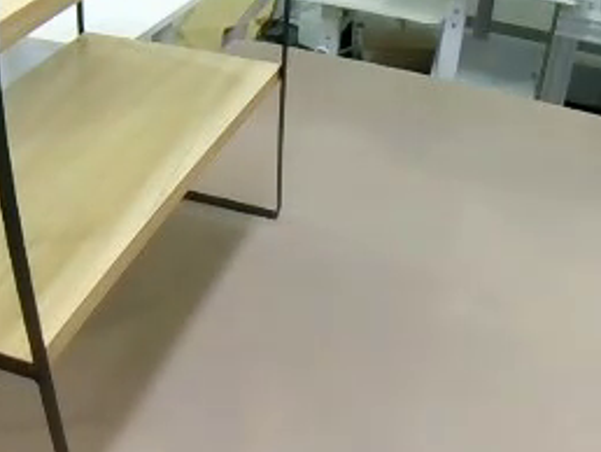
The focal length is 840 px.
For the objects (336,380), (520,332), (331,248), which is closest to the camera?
(336,380)

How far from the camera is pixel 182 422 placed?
23.83 inches

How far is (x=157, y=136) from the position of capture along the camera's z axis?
0.621m

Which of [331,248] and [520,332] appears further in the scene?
[331,248]

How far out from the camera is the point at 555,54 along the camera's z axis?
209.8 centimetres

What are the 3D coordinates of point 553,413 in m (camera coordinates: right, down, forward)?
(0.198, 0.146, 0.631)

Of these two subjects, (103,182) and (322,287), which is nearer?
(103,182)

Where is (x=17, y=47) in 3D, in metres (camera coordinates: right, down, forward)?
(-0.426, -0.269, 1.208)

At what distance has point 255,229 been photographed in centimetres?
81.1

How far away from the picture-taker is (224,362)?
0.659 meters

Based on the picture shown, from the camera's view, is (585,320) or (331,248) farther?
(331,248)

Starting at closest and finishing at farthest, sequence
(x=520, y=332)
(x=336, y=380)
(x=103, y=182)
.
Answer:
1. (x=103, y=182)
2. (x=336, y=380)
3. (x=520, y=332)

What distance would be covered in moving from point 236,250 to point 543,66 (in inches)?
64.27

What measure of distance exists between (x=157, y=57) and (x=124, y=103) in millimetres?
93

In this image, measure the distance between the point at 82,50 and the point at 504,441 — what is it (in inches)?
19.42

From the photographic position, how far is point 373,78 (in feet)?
3.658

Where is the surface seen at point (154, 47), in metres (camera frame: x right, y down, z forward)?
(-0.133, -0.162, 0.750)

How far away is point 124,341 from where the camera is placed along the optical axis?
672mm

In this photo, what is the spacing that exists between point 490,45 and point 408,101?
1495 millimetres

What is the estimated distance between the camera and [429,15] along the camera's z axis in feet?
6.710

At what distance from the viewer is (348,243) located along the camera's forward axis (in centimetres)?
80.2

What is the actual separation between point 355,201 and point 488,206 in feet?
0.464

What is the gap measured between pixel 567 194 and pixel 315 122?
0.305 metres
